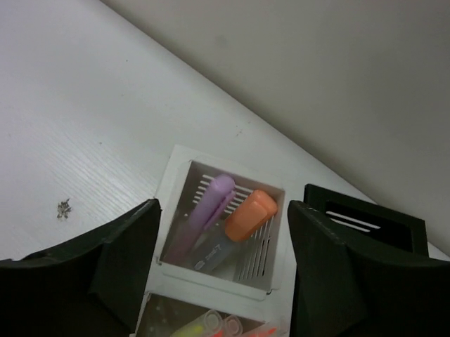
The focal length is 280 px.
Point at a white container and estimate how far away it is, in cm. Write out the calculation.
Position in the image: (244, 286)
Edges: (217, 310), (233, 162)
Span in pixels = √((233 − 217)² + (310 − 162)²) = 149 px
Real span ≈ 10.1 cm
Distance from the camera = focal length × real span / span in pixels = 280 × 10.1 / 149 = 19.0 cm
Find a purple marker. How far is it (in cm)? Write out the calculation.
Position in the image: (219, 193)
Edges: (190, 214), (208, 227)
Span in pixels = √((208 − 190)² + (227 − 214)²) = 22 px
Real span ≈ 1.6 cm
Distance from the camera = focal length × real span / span in pixels = 280 × 1.6 / 22 = 20.4 cm
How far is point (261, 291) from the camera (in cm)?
17.4
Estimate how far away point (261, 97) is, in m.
0.385
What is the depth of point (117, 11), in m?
0.433
